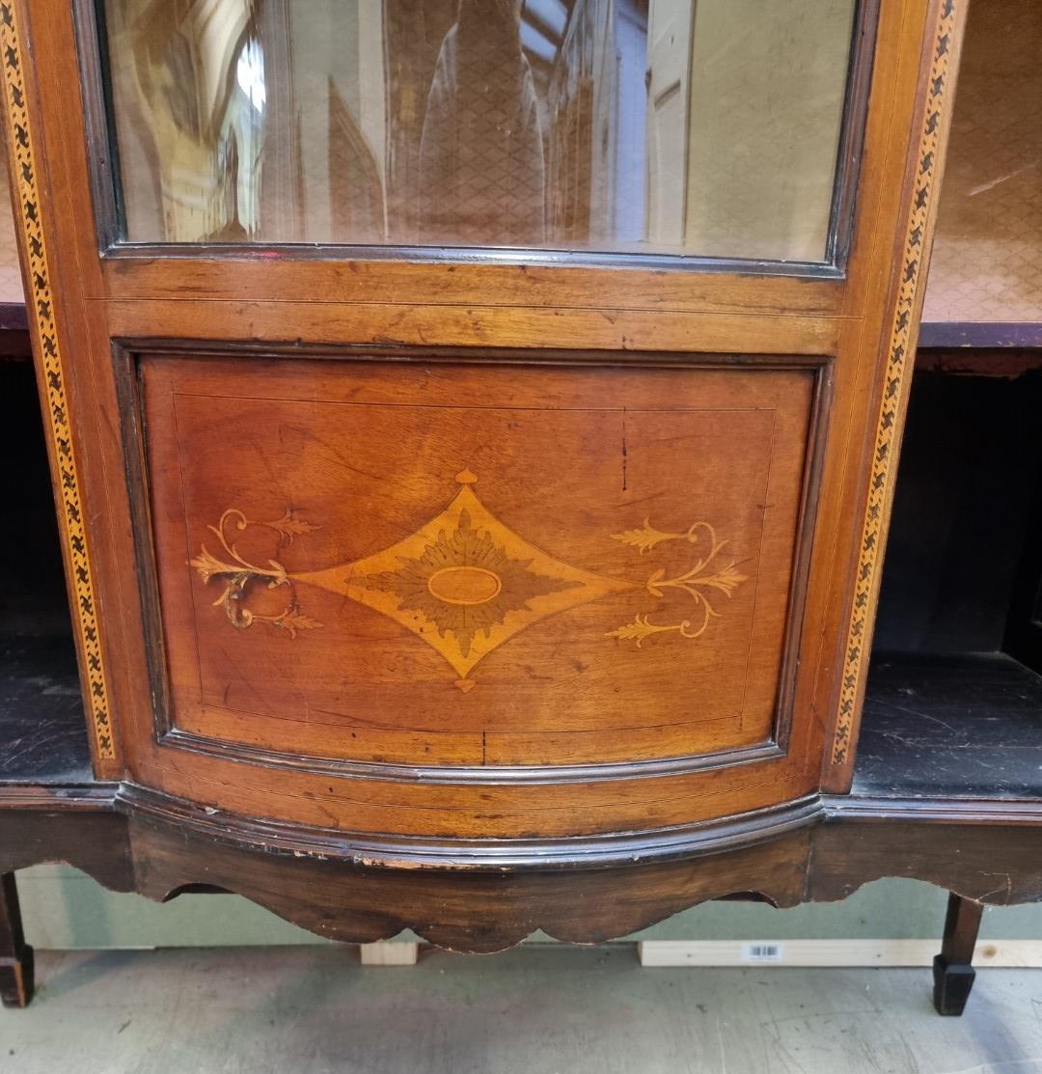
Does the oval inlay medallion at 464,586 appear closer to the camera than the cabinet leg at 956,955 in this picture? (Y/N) Y
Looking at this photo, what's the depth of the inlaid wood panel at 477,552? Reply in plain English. From where the picture was taken, the inlaid wood panel at 477,552 is about 681 mm away.
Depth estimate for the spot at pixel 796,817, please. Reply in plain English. The spot at pixel 796,817 sits 766 mm from the camera.
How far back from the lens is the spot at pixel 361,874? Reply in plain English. The camera depth at the spot at pixel 361,874 is 737 mm.
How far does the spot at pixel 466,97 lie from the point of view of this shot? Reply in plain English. The distance from the camera to the spot at pixel 466,97 is 851 mm.
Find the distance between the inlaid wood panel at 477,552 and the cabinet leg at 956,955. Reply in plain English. Between the inlaid wood panel at 477,552 and the cabinet leg at 956,955, the distance is 734 mm.
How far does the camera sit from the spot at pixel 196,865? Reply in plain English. The camera is separated from the spot at pixel 196,865 by 776 mm.
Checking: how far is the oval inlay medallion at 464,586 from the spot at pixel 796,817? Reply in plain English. The distance from the oval inlay medallion at 464,586 to the spot at pixel 796,817 is 289 mm.
